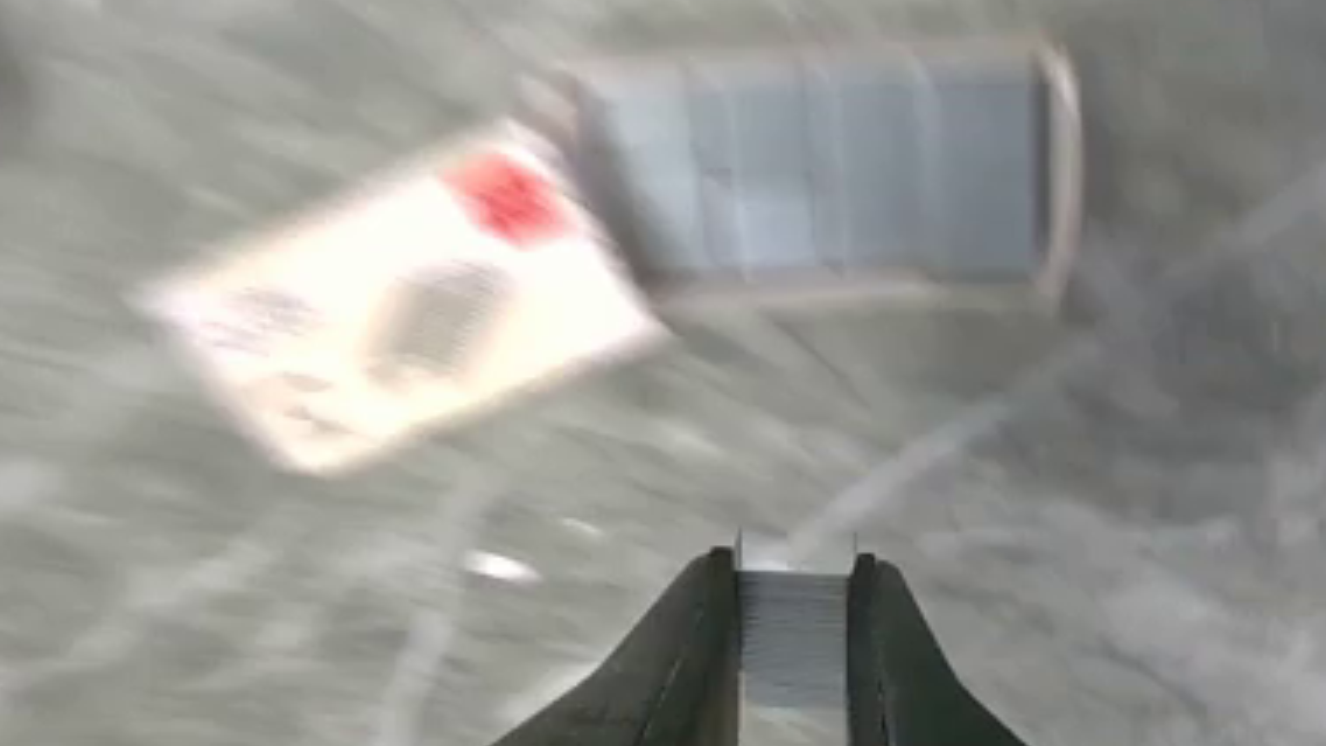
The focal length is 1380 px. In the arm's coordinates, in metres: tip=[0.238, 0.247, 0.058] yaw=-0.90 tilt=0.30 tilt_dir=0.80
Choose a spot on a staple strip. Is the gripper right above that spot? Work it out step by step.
Staple strip: at (792, 639)
Spot straight below the gripper: (818, 368)
Offset right in the picture ≈ 0.000 m
Offset up in the picture ≈ -0.009 m
Picture right, in the arm's axes = (cos(yaw), sin(yaw)) = (cos(-0.90), sin(-0.90)) = (0.622, -0.783)
Picture up, in the arm's axes = (-sin(yaw), cos(yaw)) = (0.783, 0.622)
Move = offset right × picture right + offset up × picture up = 0.000 × (0.622, -0.783) + (-0.009) × (0.783, 0.622) = (-0.007, -0.006) m
Goal = tip + move = (0.238, 0.247) + (-0.007, -0.006) = (0.231, 0.241) m
Length of the move = √((-0.007)² + (-0.006)²) = 0.009 m
Lined up (within 0.02 m)? 0.009 < 0.02, so yes
